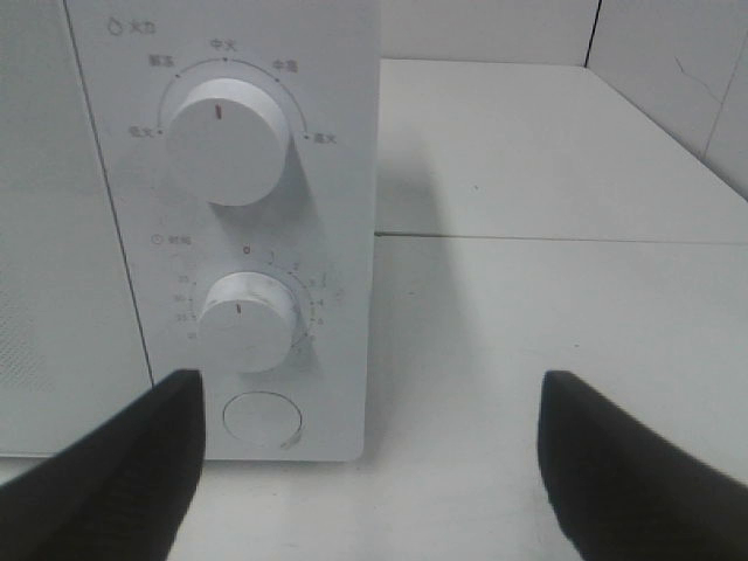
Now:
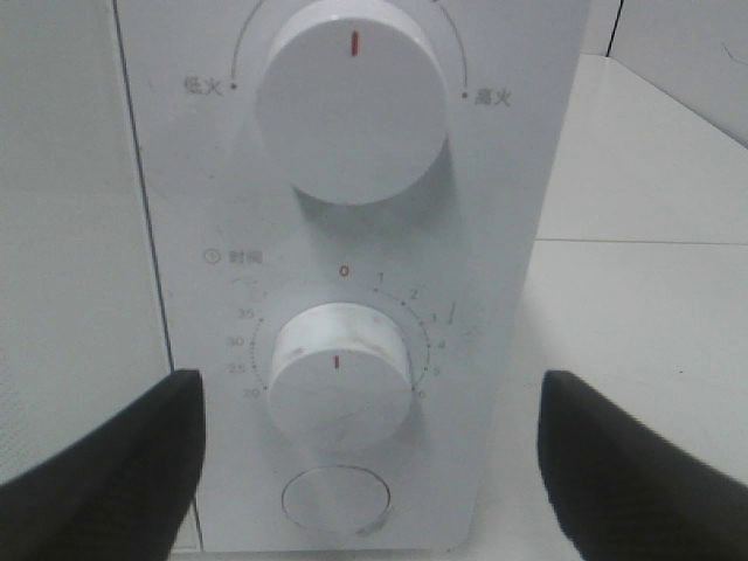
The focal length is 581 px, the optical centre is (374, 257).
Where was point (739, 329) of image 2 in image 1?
[639, 309]
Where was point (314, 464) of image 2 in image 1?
[243, 390]
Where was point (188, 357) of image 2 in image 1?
[148, 309]
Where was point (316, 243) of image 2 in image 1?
[225, 231]
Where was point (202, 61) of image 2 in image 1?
[141, 118]
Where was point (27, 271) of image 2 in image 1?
[39, 251]
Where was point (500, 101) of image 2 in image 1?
[330, 140]
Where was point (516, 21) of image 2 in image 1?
[332, 92]
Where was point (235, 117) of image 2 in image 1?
[164, 151]
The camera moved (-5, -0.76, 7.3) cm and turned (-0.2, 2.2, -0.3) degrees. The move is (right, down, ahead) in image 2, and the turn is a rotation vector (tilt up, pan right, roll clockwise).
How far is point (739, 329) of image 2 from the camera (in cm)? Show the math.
In image 1: (639, 309)
Lens distortion: small
Corrected for the turn = (639, 309) rotated by (0.2, -2.2, 0.3) degrees = (612, 307)
Parallax in x = 612 - 739 = -127 px
Pixels from centre = 612 - 374 = 238 px
Depth = (focal length × move right - pixels from centre × move ahead) / parallax = (581 × (-5) - 238 × 7.3) / (-127) = (-2905 - 1737.4) / (-127) = -4642.4 / (-127) = 36.6 cm
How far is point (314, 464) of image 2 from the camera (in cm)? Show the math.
In image 1: (243, 390)
Lens distortion: small
Corrected for the turn = (243, 390) rotated by (0.2, -2.2, 0.3) degrees = (219, 388)
Parallax in x = 219 - 314 = -95 px
Pixels from centre = 219 - 374 = -155 px
Depth = (focal length × move right - pixels from centre × move ahead) / parallax = (581 × (-5) - (-155) × 7.3) / (-95) = (-2905 - (-1131.5)) / (-95) = -1773.5 / (-95) = 18.7 cm
